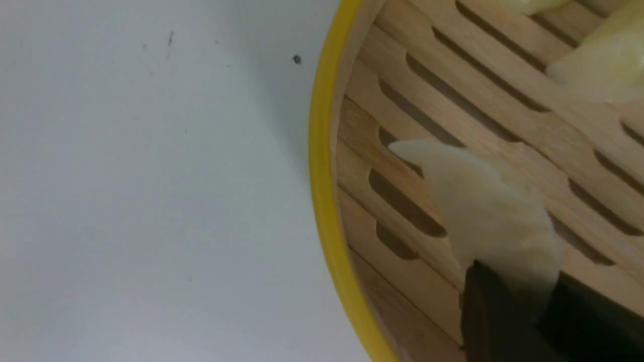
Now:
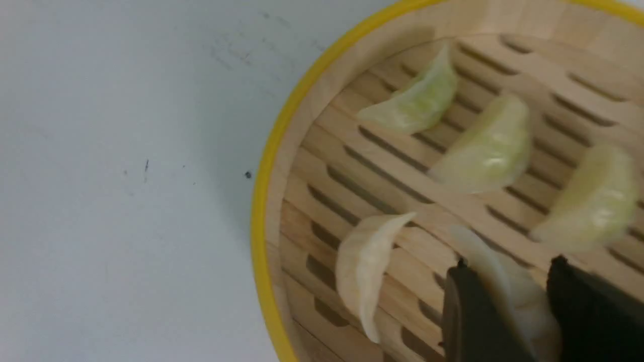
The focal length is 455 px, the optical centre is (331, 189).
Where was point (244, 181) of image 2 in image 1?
[292, 68]
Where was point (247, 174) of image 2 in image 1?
[296, 58]
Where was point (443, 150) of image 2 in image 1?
[572, 41]
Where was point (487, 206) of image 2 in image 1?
[621, 120]
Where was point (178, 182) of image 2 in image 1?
[209, 64]
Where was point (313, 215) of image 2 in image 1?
[382, 118]
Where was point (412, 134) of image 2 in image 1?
[531, 16]
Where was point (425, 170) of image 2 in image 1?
[544, 67]
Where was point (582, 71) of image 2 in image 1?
out of view
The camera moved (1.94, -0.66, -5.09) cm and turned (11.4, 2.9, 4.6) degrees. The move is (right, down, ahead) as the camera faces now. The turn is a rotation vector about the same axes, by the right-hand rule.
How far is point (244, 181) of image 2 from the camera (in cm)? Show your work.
Same point in image 1: (292, 68)
Lens distortion: small
With the camera's turn undone = (292, 68) rotated by (-11.4, -2.9, -4.6) degrees = (264, 165)
Disparity in x = 264 - 244 = 20 px
Pixels from centre = 264 - 331 = -67 px
Depth = (focal length * move right - pixels from centre * move ahead) / disparity = (455 * 1.94 - (-67) * (-5.09)) / 20 = (882.7 - 341.03) / 20 = 541.67 / 20 = 27.1 cm
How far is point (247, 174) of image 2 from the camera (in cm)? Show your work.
Same point in image 1: (296, 58)
Lens distortion: small
With the camera's turn undone = (296, 58) rotated by (-11.4, -2.9, -4.6) degrees = (268, 155)
Disparity in x = 268 - 247 = 21 px
Pixels from centre = 268 - 331 = -63 px
Depth = (focal length * move right - pixels from centre * move ahead) / disparity = (455 * 1.94 - (-63) * (-5.09)) / 21 = (882.7 - 320.67) / 21 = 562.03 / 21 = 26.8 cm
